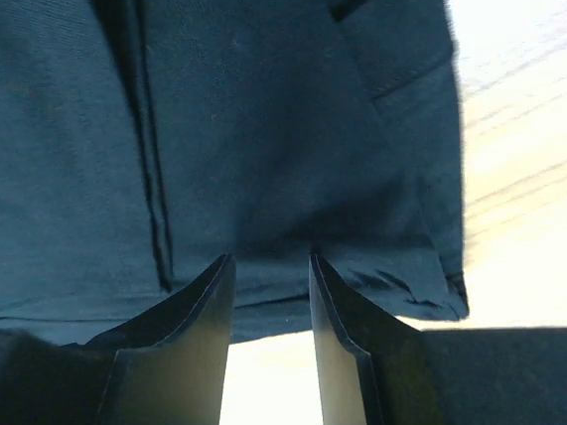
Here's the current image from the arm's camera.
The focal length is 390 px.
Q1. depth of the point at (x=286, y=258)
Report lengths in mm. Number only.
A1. 160

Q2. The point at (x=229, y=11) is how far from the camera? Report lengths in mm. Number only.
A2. 98

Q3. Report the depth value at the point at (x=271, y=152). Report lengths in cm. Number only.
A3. 12.9

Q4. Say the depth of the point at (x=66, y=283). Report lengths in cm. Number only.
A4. 17.0

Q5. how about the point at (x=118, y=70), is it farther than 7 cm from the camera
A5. yes

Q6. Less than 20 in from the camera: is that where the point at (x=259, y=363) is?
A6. yes

